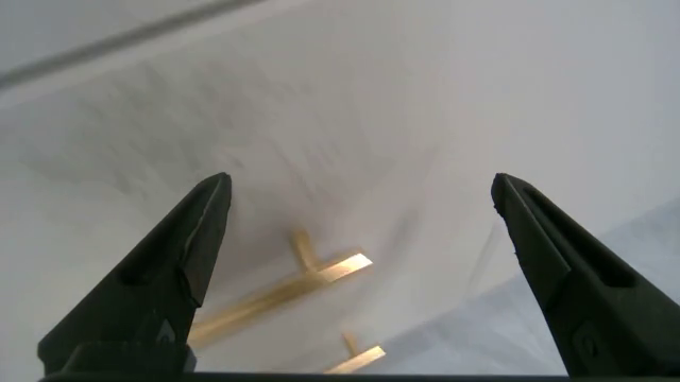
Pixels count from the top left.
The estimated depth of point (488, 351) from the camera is 49.9 cm.
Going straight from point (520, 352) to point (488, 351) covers 4.3 cm.
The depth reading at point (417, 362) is 50.7 cm.
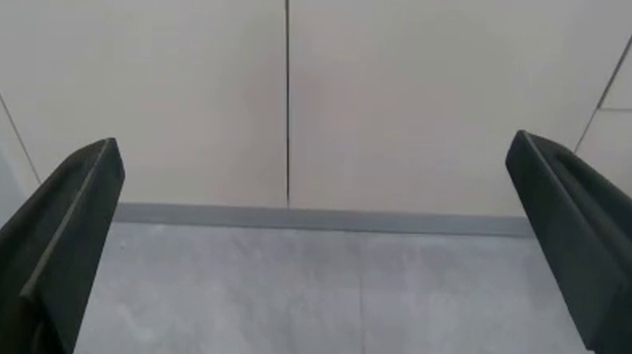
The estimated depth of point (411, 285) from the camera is 87.0 cm.
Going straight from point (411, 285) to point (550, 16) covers 46.5 cm.
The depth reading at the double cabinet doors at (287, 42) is 61.0 cm.
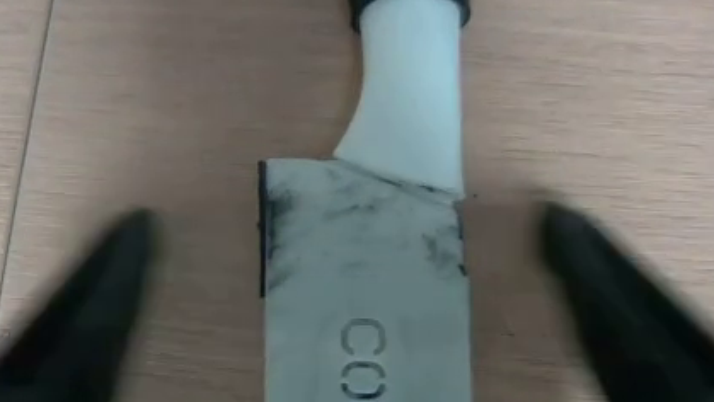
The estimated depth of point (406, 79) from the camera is 12.2 cm.
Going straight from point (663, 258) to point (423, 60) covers 7.1 cm.
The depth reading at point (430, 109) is 12.2 cm.
